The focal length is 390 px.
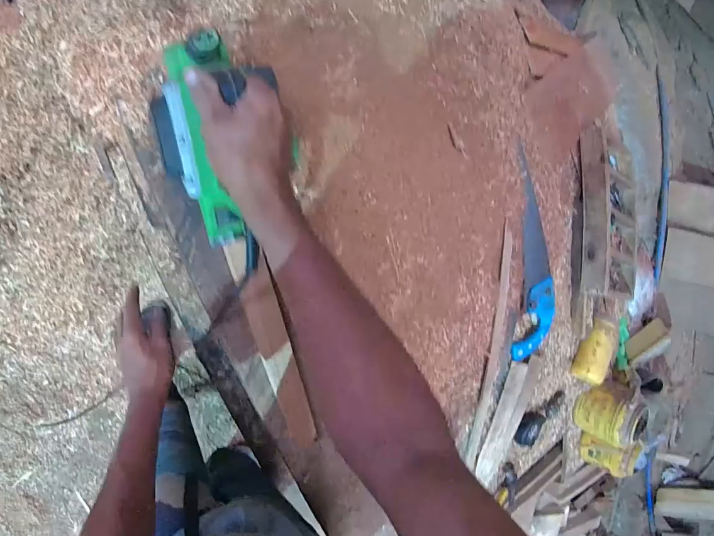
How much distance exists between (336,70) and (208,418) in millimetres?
1108

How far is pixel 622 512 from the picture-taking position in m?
1.299

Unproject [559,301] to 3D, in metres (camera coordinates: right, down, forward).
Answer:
(0.446, 0.057, 0.759)

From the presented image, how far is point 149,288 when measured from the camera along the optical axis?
1.049 m

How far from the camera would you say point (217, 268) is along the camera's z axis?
0.482 metres

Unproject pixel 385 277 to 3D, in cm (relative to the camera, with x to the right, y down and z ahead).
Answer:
(4.3, 1.4, 58.1)

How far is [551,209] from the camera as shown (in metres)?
0.703

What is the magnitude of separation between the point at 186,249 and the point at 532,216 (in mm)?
612

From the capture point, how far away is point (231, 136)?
302 millimetres

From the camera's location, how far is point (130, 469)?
0.307 m

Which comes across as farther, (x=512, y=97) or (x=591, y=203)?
(x=591, y=203)

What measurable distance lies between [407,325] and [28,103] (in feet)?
2.487

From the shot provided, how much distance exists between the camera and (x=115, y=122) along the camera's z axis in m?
0.445

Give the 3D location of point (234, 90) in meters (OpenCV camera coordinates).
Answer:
(-0.101, -0.162, 0.308)

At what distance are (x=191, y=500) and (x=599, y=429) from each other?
0.993 metres

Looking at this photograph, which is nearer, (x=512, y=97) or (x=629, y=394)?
(x=512, y=97)

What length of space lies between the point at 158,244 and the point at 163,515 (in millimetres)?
542

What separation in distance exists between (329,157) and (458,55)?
0.319 meters

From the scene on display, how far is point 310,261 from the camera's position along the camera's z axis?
1.010 ft

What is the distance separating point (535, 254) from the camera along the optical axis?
71.2 centimetres
